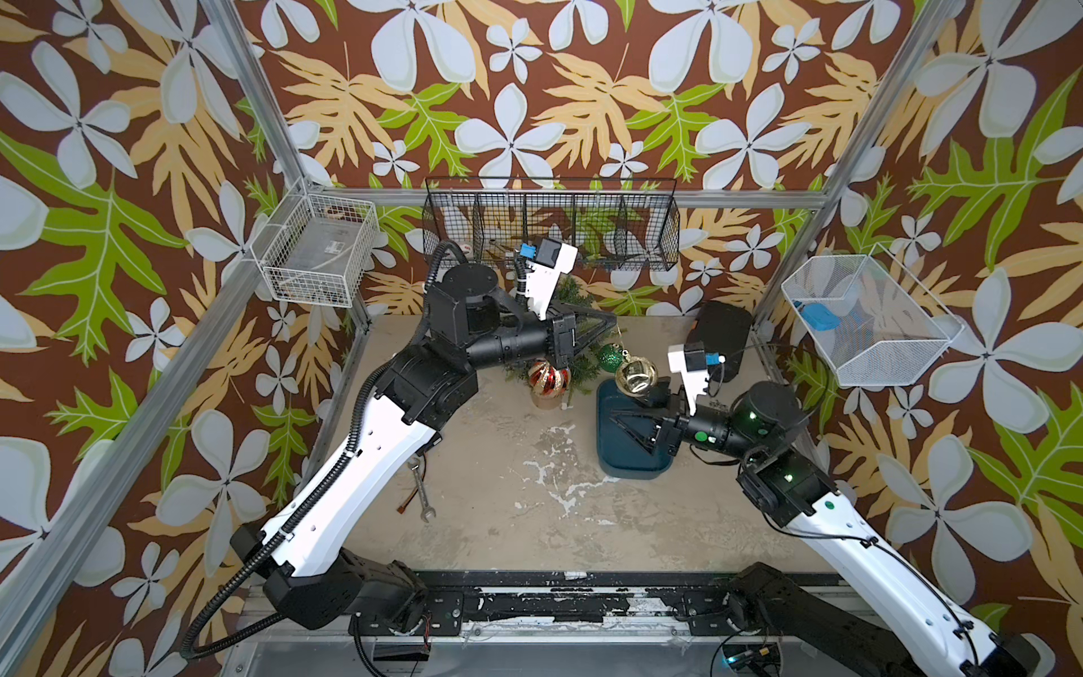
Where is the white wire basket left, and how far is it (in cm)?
(318, 249), 87.4 cm
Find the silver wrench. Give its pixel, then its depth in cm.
(413, 464), 94.1 cm
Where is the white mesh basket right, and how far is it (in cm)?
(888, 332), 80.1 cm
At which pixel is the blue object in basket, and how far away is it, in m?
(819, 315), 0.880 m
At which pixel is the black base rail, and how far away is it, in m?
(584, 602), 0.774 m
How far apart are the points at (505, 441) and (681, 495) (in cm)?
41.3
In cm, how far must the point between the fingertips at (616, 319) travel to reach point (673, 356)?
9.4
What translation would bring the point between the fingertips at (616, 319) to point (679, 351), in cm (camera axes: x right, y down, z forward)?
8.5, 4.1, 1.4
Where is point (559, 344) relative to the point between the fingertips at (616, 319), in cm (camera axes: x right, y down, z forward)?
-7.5, 3.5, -6.1
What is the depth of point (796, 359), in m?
1.108
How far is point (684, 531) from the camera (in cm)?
85.8
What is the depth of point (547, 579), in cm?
81.3
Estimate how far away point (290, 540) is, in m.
0.386
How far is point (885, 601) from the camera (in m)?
0.433
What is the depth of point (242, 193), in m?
0.760
